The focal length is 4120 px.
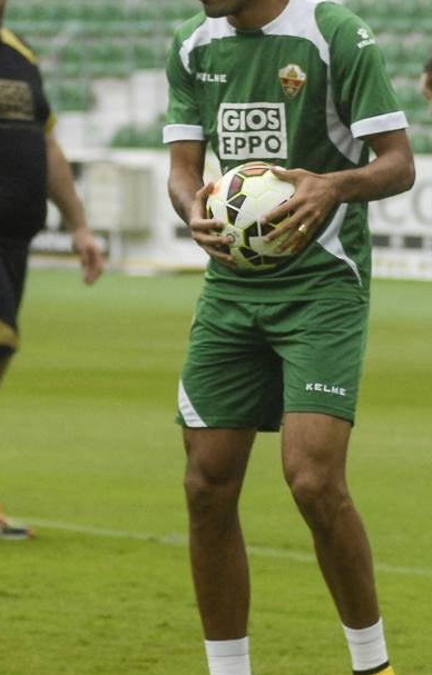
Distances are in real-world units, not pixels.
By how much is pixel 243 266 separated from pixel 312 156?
330 mm

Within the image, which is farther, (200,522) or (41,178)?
(41,178)

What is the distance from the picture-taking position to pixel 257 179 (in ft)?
31.4

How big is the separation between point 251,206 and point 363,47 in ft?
1.49

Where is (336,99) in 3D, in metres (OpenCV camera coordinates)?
(0.28, -0.56, 9.66)

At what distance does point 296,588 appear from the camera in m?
14.6

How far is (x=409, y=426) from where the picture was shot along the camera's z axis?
24292 mm

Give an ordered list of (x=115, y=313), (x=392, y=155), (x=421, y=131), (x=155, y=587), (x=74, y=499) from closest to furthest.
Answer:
(x=392, y=155), (x=155, y=587), (x=74, y=499), (x=115, y=313), (x=421, y=131)

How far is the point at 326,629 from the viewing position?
13.1 metres

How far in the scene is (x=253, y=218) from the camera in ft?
31.1

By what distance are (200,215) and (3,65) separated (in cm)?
654

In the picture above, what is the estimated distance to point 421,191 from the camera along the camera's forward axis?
47489mm

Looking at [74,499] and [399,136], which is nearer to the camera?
[399,136]

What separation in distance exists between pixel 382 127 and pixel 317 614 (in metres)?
4.39

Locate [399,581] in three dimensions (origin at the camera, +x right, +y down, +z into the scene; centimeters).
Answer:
(66, 88, 1493)

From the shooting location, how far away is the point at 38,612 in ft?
44.3

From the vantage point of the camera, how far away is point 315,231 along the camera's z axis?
31.9ft

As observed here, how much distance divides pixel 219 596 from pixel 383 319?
2825 centimetres

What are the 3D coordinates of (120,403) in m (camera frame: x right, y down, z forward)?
(-0.61, 0.42, 26.44)

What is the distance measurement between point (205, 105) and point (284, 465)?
0.95 m

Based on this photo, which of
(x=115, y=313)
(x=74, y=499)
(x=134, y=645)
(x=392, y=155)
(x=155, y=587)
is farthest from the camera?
(x=115, y=313)

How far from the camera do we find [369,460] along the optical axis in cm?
2161

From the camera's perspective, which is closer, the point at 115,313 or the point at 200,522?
the point at 200,522
